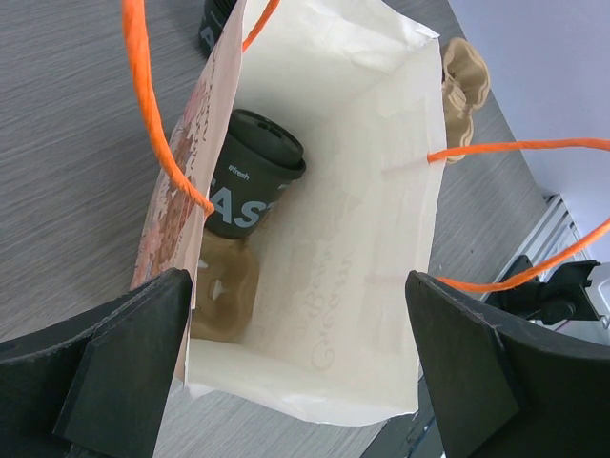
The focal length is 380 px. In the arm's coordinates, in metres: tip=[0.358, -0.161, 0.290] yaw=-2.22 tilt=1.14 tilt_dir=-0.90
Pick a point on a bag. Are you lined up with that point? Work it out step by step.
Bag: pixel (346, 72)
Spot straight below the gripper: (173, 296)
Error right in the picture: about 0.069 m
Error up in the picture: about 0.149 m
Picture right, in the arm's axes = (cos(yaw), sin(yaw)) = (cos(-2.22), sin(-2.22)) = (-0.605, -0.797)
Picture up, in the arm's axes = (-sin(yaw), cos(yaw)) = (0.797, -0.605)
Move = error right * picture right + error up * picture up = 0.069 * (-0.605, -0.797) + 0.149 * (0.797, -0.605) = (0.077, -0.145) m
New position = tip + move = (0.358, -0.161) + (0.077, -0.145) = (0.435, -0.306) m
Length of the move = sqrt(0.077^2 + (-0.145)^2) = 0.164 m
Lined up (within 0.02 m)? 0.164 >= 0.02, so no
